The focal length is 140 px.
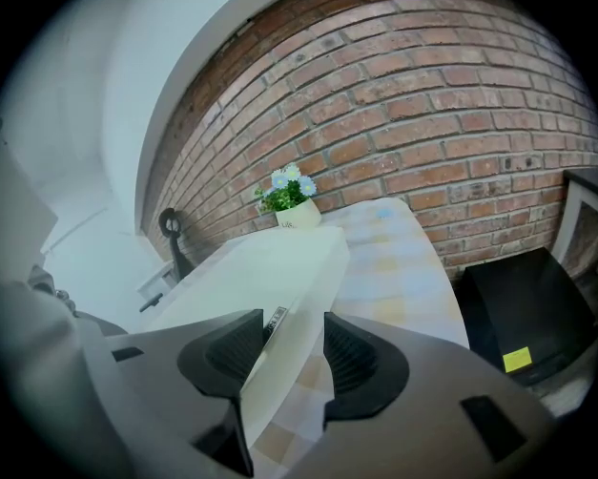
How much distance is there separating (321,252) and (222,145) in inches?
21.86

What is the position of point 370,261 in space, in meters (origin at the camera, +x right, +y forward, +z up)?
(0.109, 0.206, -0.034)

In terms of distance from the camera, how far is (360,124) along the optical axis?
0.283m

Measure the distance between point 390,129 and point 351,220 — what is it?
24.7 cm

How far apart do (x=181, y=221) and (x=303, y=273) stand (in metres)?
1.111

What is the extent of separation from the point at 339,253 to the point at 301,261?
0.050 m

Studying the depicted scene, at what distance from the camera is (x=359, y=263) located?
0.213 m

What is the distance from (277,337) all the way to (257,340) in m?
0.018

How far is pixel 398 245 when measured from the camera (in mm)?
202

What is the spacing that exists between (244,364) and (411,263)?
8.39 inches

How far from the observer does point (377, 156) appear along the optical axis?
12.14 inches

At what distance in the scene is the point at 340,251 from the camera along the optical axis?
182mm

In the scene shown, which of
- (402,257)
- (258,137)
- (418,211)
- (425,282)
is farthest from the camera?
(258,137)

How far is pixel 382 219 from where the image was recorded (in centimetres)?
27.9

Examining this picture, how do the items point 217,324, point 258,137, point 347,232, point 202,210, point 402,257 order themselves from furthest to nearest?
1. point 202,210
2. point 258,137
3. point 347,232
4. point 402,257
5. point 217,324

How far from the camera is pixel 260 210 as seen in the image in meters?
0.411

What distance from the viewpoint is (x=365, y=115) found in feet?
0.876

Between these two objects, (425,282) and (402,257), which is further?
(402,257)

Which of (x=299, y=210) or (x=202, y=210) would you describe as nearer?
(x=299, y=210)

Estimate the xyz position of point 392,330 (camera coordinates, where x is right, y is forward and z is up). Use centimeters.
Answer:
(5.3, 6.4, -5.1)

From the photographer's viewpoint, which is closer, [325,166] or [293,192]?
[293,192]

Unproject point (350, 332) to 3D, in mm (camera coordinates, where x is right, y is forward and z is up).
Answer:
(29, 70, -52)

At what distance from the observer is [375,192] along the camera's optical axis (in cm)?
35.7
